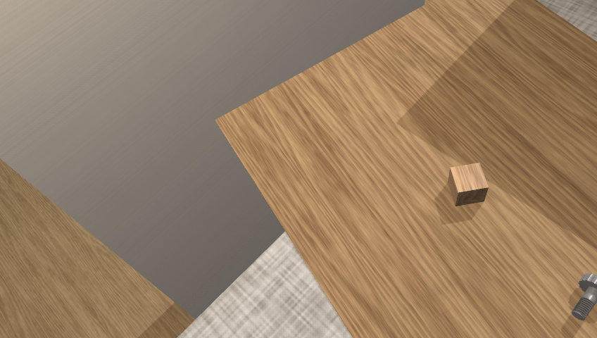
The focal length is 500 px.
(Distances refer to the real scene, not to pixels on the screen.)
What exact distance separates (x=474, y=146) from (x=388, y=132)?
8.1cm

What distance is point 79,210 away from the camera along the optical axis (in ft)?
2.155

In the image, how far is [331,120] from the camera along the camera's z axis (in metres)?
0.510

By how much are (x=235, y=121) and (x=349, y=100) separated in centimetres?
12.2

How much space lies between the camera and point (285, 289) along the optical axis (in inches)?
16.74

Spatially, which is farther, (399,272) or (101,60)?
(101,60)

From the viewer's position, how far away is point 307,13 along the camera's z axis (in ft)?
2.518

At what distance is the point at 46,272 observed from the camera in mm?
1427

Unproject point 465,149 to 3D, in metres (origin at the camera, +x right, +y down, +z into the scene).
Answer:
(0.156, -0.018, 0.467)

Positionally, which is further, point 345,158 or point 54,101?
point 54,101

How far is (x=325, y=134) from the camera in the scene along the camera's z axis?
503mm

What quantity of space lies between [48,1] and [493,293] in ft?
1.578

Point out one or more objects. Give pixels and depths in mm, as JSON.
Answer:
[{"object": "block", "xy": [467, 184], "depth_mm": 420}, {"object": "bolt", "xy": [587, 297], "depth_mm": 366}]

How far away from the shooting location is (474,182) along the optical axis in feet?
1.377

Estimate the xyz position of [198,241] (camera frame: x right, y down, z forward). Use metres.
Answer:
(-0.180, 0.130, 0.902)

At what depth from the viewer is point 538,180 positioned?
0.439m

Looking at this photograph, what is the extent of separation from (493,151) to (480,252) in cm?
10.3
